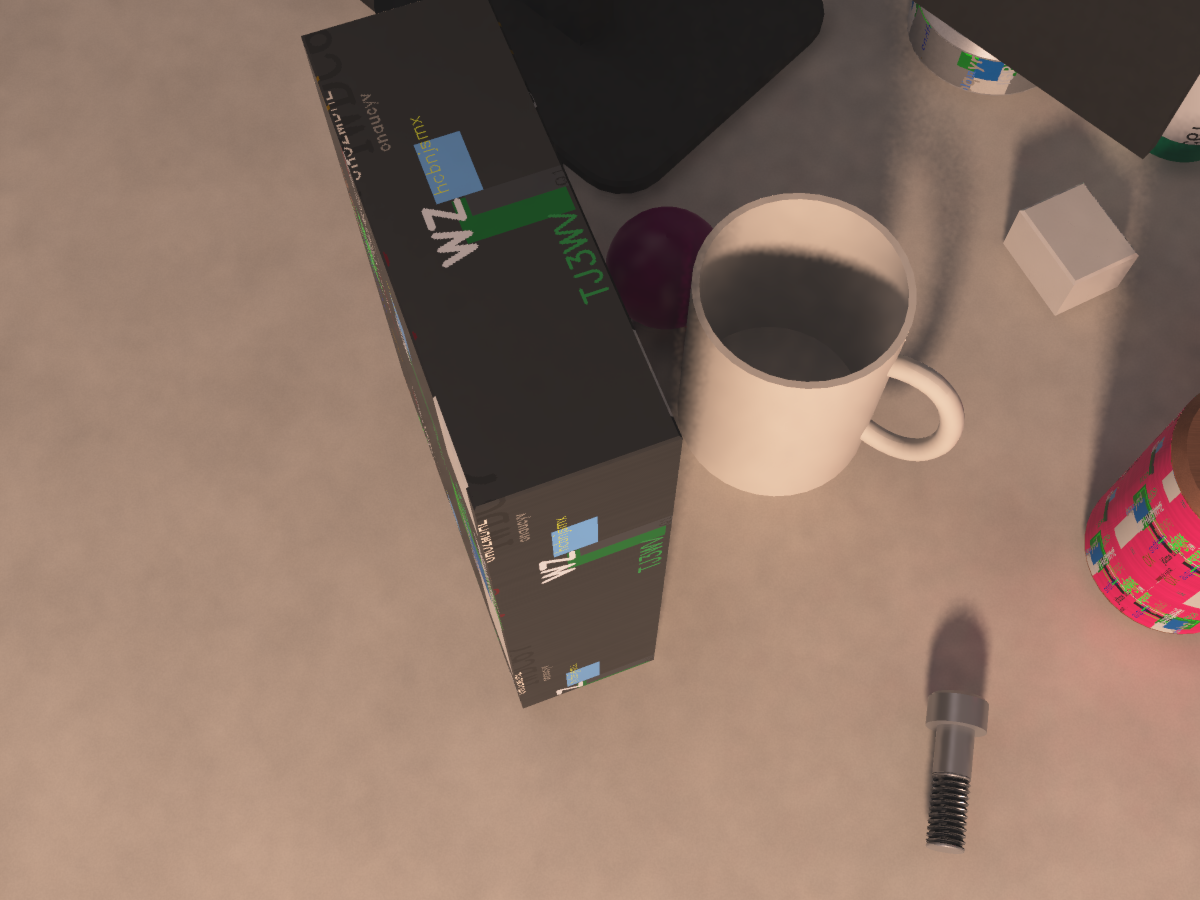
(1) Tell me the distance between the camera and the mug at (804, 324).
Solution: 64.2 centimetres
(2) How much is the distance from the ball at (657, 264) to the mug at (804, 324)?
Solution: 8.2 centimetres
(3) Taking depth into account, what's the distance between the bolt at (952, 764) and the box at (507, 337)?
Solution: 28.7 centimetres
